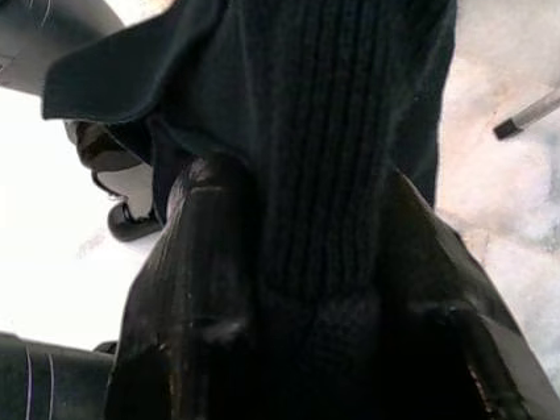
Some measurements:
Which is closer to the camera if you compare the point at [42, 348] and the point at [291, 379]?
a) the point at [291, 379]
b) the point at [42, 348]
a
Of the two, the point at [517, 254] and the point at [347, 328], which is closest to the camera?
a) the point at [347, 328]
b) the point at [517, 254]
a
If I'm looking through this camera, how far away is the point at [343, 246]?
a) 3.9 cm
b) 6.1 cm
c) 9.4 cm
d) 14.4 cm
b
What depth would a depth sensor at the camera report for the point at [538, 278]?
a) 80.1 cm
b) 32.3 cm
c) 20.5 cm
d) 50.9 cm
a
